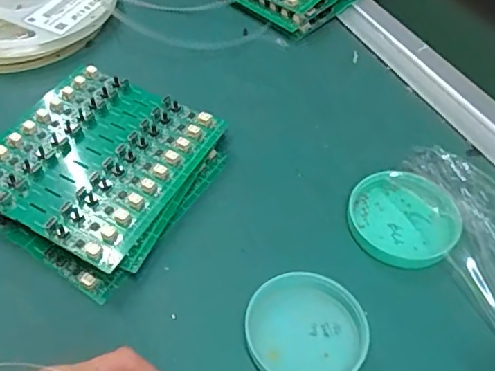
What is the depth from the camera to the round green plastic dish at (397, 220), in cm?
34.4
